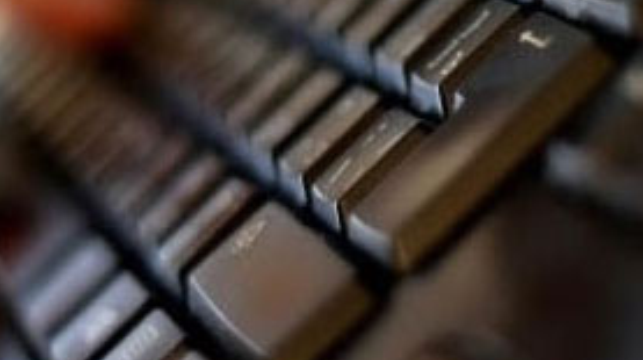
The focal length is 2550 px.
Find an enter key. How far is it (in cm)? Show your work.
Position in the image: (479, 140)
Edge pixels: (372, 254), (581, 31)
Apparent size = sqrt((581 - 372)^2 + (254 - 31)^2) = 306 px
Real size: about 3.7 cm
Depth = focal length * real size / apparent size = 2550 * 3.7 / 306 = 30.8 cm
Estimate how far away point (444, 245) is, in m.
0.307
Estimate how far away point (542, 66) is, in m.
0.312
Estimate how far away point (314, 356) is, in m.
0.309
